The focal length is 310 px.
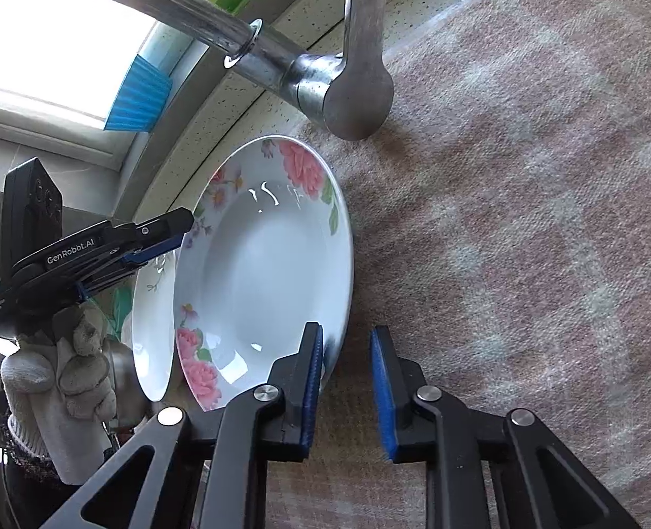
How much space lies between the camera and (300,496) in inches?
6.44

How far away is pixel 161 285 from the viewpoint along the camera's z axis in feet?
1.136

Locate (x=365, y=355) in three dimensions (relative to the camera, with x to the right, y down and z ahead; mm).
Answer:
(19, 44, 146)

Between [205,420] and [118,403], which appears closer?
[205,420]

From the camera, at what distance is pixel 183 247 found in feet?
0.757

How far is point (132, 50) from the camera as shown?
328 mm

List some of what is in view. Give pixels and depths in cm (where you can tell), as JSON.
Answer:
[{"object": "plate", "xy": [153, 329], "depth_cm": 34.6}, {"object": "grey glove", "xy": [61, 369]}]

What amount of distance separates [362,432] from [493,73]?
0.190 m

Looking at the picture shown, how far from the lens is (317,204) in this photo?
15.2cm

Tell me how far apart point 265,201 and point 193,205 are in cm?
24.8

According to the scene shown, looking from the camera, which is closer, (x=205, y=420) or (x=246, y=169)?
(x=205, y=420)

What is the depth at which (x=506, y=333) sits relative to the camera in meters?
0.104

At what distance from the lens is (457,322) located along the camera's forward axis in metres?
0.119

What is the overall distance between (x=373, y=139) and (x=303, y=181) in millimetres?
45

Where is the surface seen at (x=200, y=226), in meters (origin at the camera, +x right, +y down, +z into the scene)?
(-0.097, -0.029, 0.228)

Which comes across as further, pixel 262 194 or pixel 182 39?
pixel 182 39

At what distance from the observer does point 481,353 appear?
0.109 metres

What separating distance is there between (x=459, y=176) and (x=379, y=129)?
5.7 centimetres
